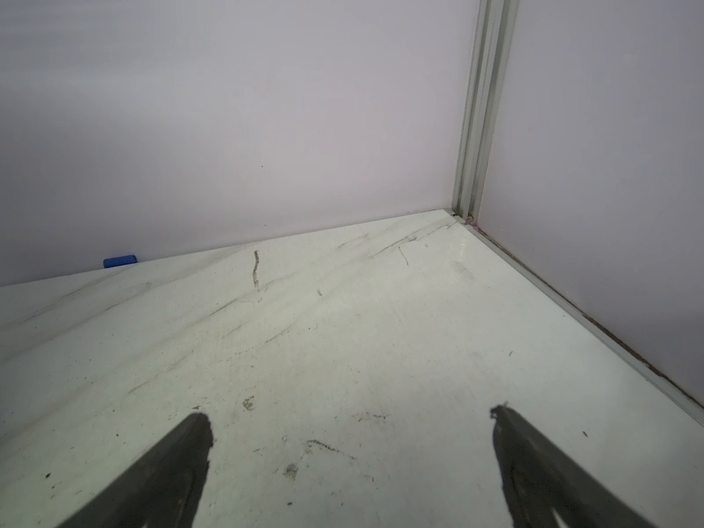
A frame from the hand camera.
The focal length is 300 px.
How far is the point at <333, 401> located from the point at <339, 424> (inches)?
About 0.6 inches

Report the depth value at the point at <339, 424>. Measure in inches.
About 8.0 inches

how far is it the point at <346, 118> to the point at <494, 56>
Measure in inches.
About 7.8 inches

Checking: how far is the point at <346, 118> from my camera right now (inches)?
About 15.0 inches

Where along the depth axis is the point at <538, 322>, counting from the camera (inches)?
About 10.6 inches

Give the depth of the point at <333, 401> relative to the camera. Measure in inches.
About 8.5 inches

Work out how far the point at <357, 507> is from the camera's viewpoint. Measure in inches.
About 6.5 inches

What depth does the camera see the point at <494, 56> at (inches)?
About 14.4 inches

